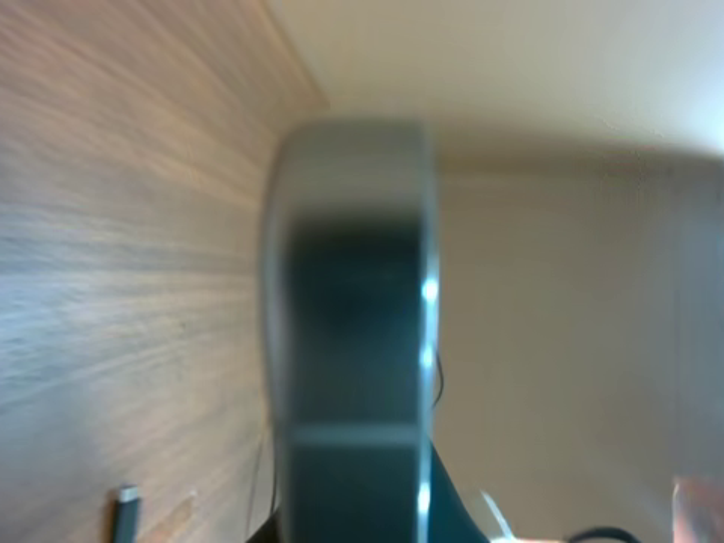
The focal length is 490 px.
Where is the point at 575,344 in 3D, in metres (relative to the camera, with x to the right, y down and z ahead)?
(0.444, 0.152, 0.999)

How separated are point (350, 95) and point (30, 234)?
50.8 centimetres

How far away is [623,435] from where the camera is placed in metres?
0.987

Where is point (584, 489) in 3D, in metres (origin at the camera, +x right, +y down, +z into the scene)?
(0.464, 0.454, 0.995)

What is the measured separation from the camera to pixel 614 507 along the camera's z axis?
38.94 inches

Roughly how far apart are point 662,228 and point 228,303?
3.132 ft

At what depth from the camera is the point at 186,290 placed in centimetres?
30.1

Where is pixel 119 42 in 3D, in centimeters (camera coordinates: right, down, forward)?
(-11.4, -10.8, 23.3)

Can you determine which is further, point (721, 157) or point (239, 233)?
point (721, 157)

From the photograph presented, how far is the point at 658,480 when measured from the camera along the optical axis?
0.979 m

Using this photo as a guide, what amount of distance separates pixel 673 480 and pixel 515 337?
0.438 meters

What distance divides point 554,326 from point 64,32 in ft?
3.218

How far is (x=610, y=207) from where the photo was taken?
3.260 ft

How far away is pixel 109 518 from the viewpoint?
9.25 inches

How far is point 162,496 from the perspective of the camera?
281 mm

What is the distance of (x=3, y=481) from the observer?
7.00 inches

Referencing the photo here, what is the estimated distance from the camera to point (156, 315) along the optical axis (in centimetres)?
27.1

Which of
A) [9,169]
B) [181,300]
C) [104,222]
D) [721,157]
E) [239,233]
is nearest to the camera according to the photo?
[9,169]

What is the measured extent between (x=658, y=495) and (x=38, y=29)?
1.214 m

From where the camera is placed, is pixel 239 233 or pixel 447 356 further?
pixel 447 356

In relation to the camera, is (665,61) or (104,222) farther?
(665,61)

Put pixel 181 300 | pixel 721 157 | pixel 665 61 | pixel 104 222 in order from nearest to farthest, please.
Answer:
pixel 104 222, pixel 181 300, pixel 665 61, pixel 721 157

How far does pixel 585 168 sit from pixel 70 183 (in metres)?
0.991
